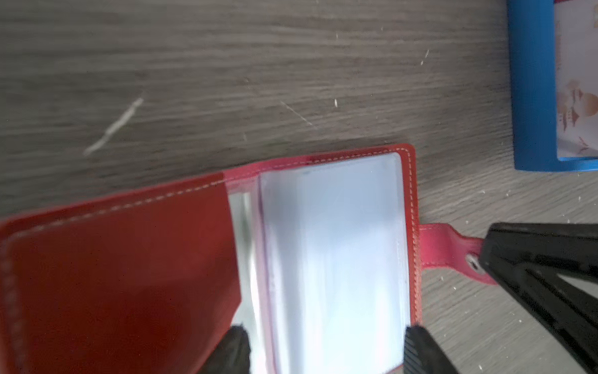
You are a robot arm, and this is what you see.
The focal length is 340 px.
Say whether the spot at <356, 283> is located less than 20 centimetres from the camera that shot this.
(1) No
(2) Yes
2
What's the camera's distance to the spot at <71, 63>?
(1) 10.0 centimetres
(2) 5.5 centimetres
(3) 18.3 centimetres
1
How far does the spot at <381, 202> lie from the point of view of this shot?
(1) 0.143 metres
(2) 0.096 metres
1
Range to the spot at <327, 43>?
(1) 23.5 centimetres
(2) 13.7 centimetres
2
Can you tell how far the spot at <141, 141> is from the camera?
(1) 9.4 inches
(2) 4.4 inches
2
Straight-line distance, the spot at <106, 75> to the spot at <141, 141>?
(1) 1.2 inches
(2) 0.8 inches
2
